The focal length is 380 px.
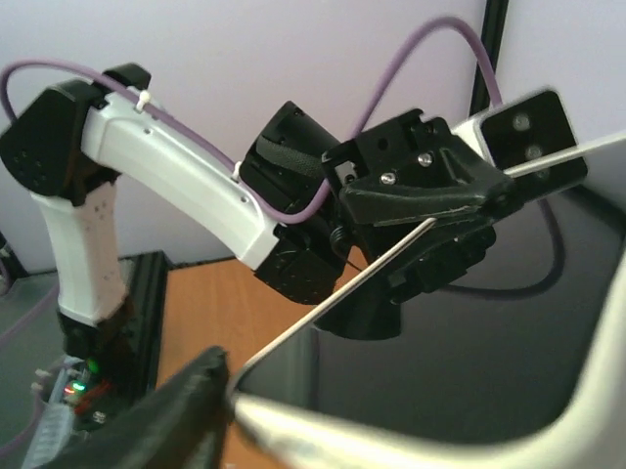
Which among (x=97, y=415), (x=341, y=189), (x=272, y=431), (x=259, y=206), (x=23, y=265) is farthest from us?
(x=23, y=265)

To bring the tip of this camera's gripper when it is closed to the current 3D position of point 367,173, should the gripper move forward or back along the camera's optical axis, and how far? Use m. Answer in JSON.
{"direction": "forward", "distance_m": 0.117}

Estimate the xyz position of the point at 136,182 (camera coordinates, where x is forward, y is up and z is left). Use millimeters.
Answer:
(746, 99, 345)

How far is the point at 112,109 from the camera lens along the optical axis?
304 millimetres

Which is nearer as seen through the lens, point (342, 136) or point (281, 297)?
point (281, 297)

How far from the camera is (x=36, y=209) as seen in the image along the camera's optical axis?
2.397 feet

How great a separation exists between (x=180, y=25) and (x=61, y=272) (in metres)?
0.438

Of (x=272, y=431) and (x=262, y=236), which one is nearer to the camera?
(x=272, y=431)

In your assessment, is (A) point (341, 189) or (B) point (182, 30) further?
(B) point (182, 30)

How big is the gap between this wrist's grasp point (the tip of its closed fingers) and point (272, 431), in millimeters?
31

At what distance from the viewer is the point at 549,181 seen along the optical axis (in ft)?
0.679

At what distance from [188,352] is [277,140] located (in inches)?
17.79

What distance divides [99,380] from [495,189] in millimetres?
591

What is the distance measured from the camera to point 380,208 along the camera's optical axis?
0.583 feet

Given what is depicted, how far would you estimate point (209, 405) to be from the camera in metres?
0.082

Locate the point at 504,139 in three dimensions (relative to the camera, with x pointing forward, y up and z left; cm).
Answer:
(20.7, 5.1, -10.4)

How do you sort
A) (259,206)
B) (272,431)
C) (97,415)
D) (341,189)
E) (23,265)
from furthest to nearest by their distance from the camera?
(23,265)
(97,415)
(259,206)
(341,189)
(272,431)

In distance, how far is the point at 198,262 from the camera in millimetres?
826

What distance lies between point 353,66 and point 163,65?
0.343 metres

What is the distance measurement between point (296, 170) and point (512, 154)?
0.139 meters

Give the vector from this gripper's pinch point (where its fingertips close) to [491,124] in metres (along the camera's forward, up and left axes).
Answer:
(0.109, 0.091, -0.095)

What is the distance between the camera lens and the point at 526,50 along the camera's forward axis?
2.247ft

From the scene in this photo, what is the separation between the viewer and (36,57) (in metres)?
0.603

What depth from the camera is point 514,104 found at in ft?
0.653

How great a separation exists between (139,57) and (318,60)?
311 mm

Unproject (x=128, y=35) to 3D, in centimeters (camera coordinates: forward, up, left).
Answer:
(61.6, 32.1, 30.0)

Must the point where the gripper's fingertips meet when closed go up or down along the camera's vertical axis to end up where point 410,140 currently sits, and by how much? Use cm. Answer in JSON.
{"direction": "up", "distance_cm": 8.3}
